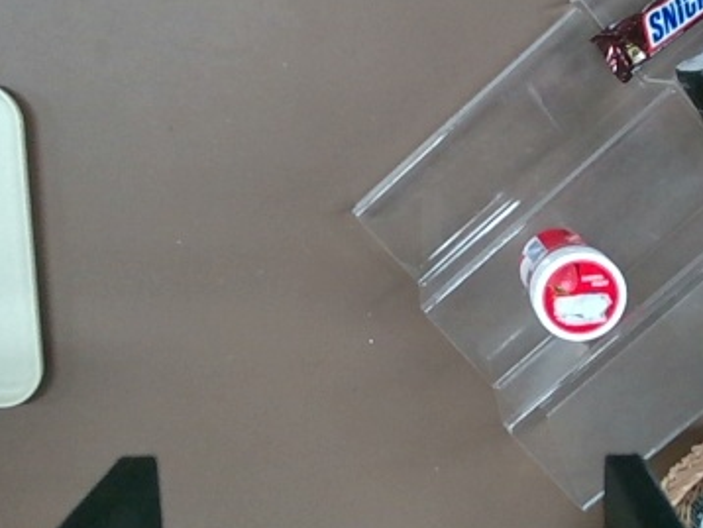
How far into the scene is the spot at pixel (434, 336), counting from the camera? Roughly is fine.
62 cm
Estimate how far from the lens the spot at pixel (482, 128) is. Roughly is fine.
58 cm
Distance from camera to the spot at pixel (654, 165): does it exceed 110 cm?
nope
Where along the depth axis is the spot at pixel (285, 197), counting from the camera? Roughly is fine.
61 cm
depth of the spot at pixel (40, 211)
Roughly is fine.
63 cm
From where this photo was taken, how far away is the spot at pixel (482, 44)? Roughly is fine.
56 cm
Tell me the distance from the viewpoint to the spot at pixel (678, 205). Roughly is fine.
57 cm
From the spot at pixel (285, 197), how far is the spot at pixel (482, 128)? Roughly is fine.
16 cm
